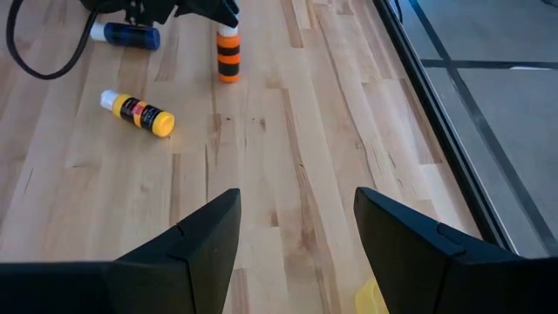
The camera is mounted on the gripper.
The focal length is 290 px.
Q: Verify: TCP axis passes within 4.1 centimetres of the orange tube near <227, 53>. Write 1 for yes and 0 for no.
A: 0
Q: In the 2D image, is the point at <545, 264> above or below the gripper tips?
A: below
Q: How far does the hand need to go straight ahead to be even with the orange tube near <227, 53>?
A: 33.4 centimetres
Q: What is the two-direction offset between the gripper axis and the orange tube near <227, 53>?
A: 8.3 centimetres to the left / 4.8 centimetres up
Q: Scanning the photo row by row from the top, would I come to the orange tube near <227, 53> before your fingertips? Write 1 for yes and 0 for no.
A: 1
